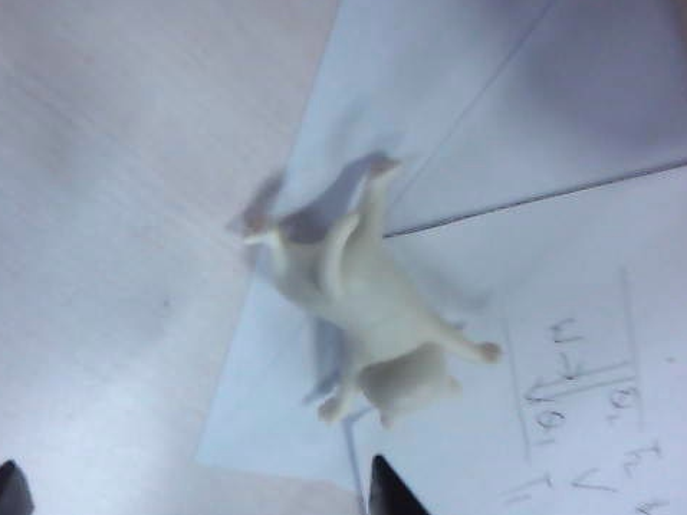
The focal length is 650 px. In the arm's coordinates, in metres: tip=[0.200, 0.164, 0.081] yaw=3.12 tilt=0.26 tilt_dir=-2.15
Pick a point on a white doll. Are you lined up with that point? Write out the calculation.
White doll: pixel (344, 278)
Going straight down, the gripper lands at: (194, 300)
Gap right in the image ≈ 0.030 m
Gap up in the image ≈ 0.011 m
Image right, in the arm's axes = (cos(yaw), sin(yaw)) = (cos(3.12), sin(3.12)) = (-1.000, 0.022)
Image up, in the arm's axes = (-sin(yaw), cos(yaw)) = (-0.022, -1.000)
Move = gap right · image right + gap up · image up = 0.030 · (-1.000, 0.022) + 0.011 · (-0.022, -1.000) = (-0.030, -0.010) m
Target = tip + move = (0.200, 0.164) + (-0.030, -0.010) = (0.170, 0.154) m
Distance to move = √((-0.030)² + (-0.010)²) = 0.032 m
Lined up (within 0.02 m)? 0.032 ≥ 0.02, so no
